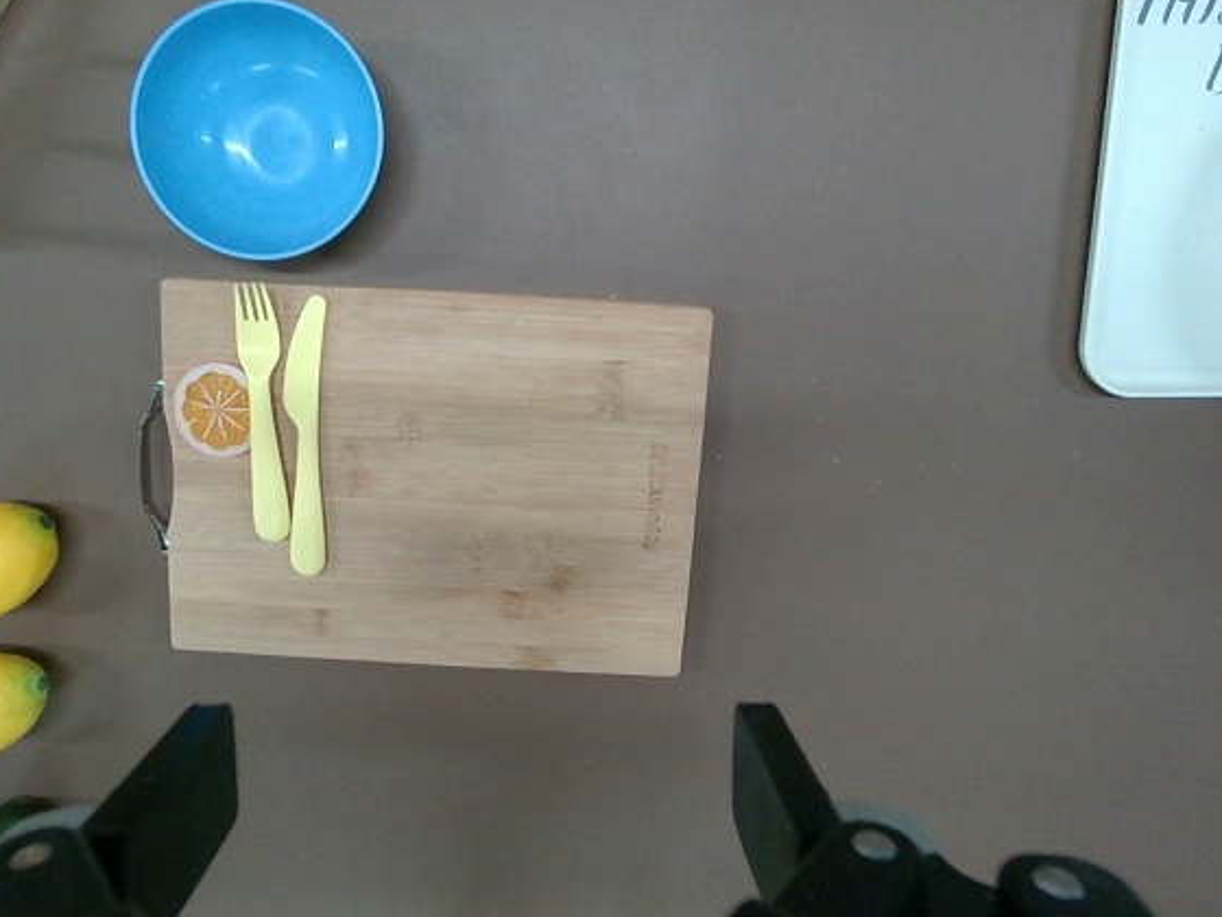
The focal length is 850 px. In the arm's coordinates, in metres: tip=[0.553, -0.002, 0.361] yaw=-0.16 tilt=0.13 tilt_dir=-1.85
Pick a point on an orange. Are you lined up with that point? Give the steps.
Orange: pixel (210, 394)
Where the gripper would land: (530, 382)
Gap right in the image ≈ -0.192 m
Gap up in the image ≈ -0.003 m
Image right, in the arm's axes = (cos(yaw), sin(yaw)) = (cos(-0.16), sin(-0.16)) = (0.987, -0.159)
Image up, in the arm's axes = (-sin(yaw), cos(yaw)) = (0.159, 0.987)
Move = gap right × image right + gap up × image up = -0.192 × (0.987, -0.159) + (-0.003) × (0.159, 0.987) = (-0.190, 0.028) m
Target = tip + move = (0.553, -0.002) + (-0.190, 0.028) = (0.363, 0.026) m
Distance to move = √((-0.190)² + 0.028²) = 0.192 m
Lined up (within 0.02 m)? 0.192 ≥ 0.02, so no
